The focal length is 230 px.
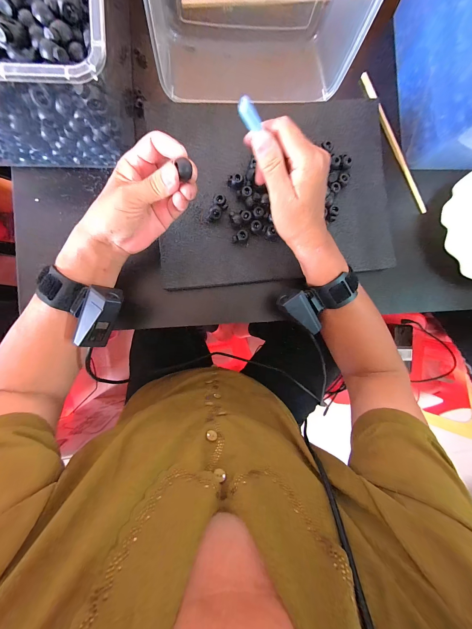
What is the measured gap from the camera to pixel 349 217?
0.33 m

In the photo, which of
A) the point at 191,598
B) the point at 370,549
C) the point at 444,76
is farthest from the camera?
the point at 444,76

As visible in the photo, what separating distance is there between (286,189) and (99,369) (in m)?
1.04

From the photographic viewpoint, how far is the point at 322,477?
22.8 centimetres

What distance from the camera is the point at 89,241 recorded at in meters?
0.23

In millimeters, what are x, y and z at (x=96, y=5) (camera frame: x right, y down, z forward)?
(-105, -232, 171)

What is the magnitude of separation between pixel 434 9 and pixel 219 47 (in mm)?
275

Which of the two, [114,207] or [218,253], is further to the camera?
[218,253]

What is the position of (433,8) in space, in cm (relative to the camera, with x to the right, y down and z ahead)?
(24.7, -38.3, 28.5)

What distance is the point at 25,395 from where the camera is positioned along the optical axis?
24.2cm

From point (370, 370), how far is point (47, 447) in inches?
14.57

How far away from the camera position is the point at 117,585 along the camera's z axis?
0.473 feet

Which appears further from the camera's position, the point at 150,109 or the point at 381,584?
the point at 150,109

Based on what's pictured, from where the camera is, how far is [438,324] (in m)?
0.74

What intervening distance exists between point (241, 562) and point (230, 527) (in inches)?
1.05

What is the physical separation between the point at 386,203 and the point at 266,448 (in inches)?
15.00

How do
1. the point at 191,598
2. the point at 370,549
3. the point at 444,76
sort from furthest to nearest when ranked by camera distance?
the point at 444,76 > the point at 370,549 > the point at 191,598

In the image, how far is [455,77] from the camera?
0.870 ft

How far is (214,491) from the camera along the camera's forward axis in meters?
0.21

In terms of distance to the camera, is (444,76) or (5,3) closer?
(5,3)

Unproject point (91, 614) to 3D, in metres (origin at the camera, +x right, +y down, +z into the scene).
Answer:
(-0.082, 0.171, 0.129)

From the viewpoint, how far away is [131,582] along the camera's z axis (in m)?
0.15
